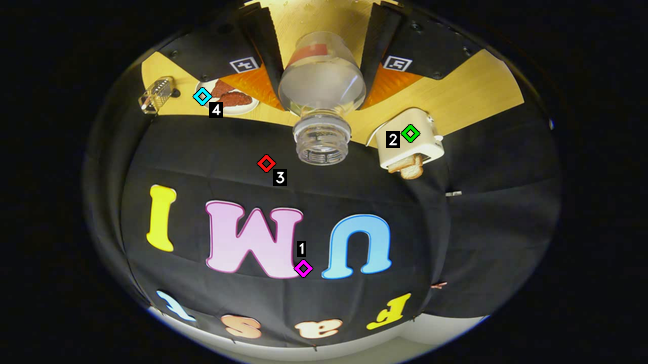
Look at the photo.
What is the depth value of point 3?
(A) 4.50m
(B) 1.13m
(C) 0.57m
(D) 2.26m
C
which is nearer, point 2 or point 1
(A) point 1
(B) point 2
B
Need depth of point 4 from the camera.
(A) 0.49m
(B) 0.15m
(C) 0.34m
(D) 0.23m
C
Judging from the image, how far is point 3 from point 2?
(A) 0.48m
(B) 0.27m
A
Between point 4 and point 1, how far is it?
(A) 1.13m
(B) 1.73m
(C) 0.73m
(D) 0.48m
C
